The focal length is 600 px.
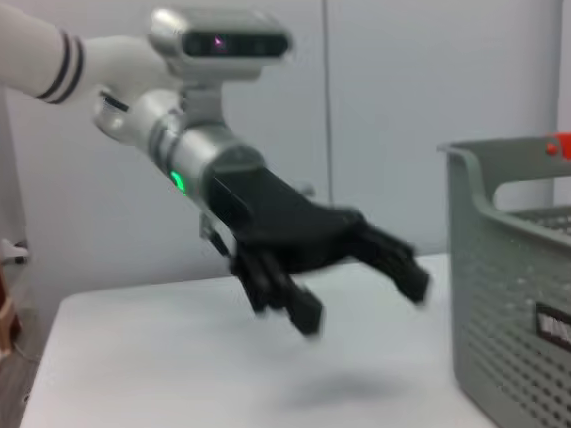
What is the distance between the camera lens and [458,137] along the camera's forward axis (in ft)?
2.829

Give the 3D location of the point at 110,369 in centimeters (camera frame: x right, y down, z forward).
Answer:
(-16.1, 14.3, 56.2)

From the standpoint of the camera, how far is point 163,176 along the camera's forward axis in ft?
2.618

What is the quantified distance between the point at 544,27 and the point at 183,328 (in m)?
0.633

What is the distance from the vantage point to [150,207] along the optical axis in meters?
0.804

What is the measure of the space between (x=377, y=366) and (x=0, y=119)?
3.070m

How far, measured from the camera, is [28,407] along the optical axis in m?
0.501

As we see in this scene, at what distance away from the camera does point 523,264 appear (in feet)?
1.249

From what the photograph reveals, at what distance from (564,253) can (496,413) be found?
0.155m

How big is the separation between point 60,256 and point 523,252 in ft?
2.002

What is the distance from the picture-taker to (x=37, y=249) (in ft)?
2.599

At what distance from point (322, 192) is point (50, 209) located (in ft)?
1.179

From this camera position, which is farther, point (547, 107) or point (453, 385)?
point (547, 107)

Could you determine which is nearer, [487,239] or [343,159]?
[487,239]

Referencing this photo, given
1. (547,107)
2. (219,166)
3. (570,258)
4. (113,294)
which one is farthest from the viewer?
(547,107)

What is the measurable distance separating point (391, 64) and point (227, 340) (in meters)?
0.438

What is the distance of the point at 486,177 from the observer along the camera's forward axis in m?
0.514

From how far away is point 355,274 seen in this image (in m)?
0.790

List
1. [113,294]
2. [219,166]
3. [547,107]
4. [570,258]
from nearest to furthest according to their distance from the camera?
1. [570,258]
2. [219,166]
3. [113,294]
4. [547,107]

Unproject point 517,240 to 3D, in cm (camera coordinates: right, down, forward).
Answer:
(14.5, 1.7, 38.2)

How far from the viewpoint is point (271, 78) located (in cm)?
79.3

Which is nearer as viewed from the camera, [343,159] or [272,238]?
[272,238]

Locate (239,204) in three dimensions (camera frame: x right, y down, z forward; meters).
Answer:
(-0.033, -0.007, 0.431)
